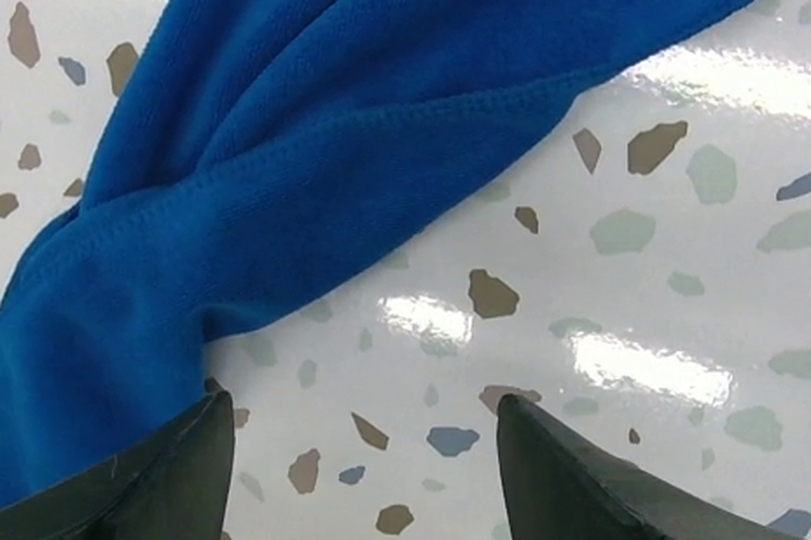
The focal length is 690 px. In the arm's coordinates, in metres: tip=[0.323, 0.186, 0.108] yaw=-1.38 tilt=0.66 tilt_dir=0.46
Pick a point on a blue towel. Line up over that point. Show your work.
Blue towel: pixel (353, 60)
Going straight down, the gripper lands at: (423, 313)
Offset right in the image ≈ -0.020 m
Offset up in the image ≈ 0.081 m
Image right, in the arm's axes = (cos(yaw), sin(yaw)) = (cos(-1.38), sin(-1.38)) = (0.190, -0.982)
Image up, in the arm's axes = (-sin(yaw), cos(yaw)) = (0.982, 0.190)
Move = offset right * image right + offset up * image up = -0.020 * (0.190, -0.982) + 0.081 * (0.982, 0.190) = (0.076, 0.035) m
Target = tip + move = (0.323, 0.186) + (0.076, 0.035) = (0.399, 0.221) m
Distance to move = sqrt(0.076^2 + 0.035^2) = 0.084 m
Lined up to begin with (within 0.02 m)? 0.084 >= 0.02, so no
